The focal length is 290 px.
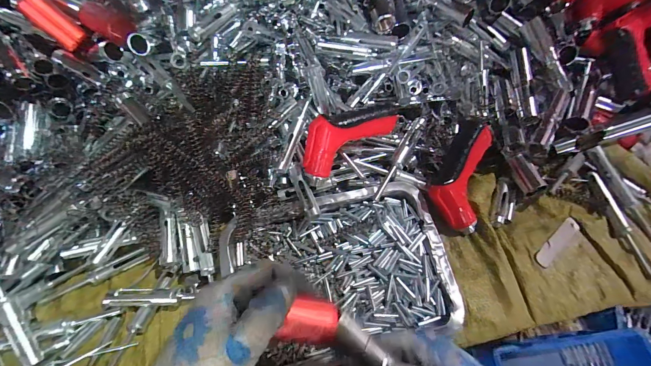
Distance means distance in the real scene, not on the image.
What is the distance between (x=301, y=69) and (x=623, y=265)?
1.527ft

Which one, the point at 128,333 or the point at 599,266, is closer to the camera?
the point at 128,333

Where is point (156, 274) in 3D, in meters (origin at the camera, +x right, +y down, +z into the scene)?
(-0.202, 0.109, 0.344)

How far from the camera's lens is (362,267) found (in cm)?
34.5

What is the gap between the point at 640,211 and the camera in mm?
383

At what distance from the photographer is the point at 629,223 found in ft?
1.23

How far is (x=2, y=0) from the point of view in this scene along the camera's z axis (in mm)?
352

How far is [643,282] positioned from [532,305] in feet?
0.47

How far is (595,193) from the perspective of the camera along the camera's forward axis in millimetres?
391

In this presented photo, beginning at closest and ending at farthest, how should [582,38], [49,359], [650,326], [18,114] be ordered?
1. [49,359]
2. [18,114]
3. [582,38]
4. [650,326]

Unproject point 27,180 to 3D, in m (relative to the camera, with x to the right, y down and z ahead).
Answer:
(-0.319, -0.003, 0.309)

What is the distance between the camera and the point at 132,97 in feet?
1.13

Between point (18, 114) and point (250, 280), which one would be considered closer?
point (250, 280)

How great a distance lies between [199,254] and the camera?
0.33 m

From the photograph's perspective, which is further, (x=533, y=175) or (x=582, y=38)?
(x=582, y=38)

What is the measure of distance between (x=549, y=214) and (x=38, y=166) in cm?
61.1

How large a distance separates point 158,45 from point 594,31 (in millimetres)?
644

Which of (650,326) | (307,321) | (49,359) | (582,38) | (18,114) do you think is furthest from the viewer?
(650,326)

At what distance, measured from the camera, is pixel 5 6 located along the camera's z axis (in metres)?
0.36

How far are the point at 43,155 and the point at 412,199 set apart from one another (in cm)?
44.0

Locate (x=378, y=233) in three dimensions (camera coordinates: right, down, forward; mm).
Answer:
(64, 62, 351)

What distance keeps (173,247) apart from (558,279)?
1.511 ft

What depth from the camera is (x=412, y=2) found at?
17.05 inches
